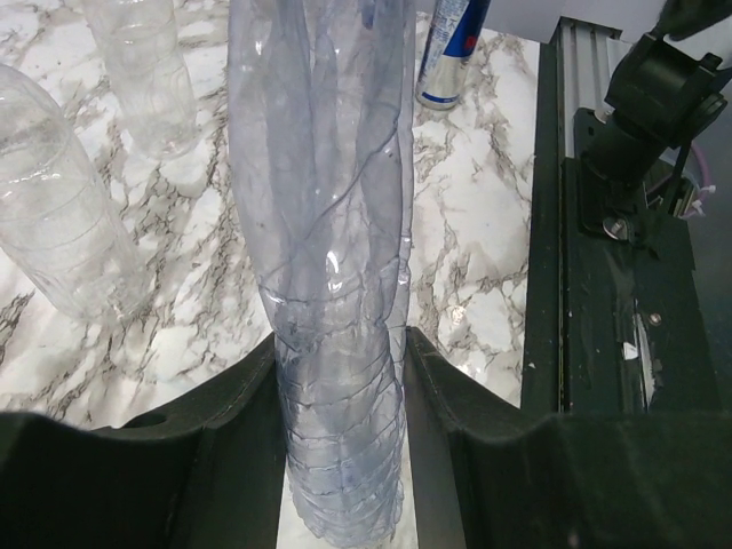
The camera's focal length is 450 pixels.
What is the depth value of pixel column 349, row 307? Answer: 9.2 centimeters
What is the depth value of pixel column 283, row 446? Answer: 12.0 centimeters
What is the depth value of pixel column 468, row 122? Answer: 50.8 centimeters
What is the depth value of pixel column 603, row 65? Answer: 61.1 centimeters
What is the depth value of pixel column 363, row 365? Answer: 10.1 centimeters
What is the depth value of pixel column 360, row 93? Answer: 7.4 centimeters
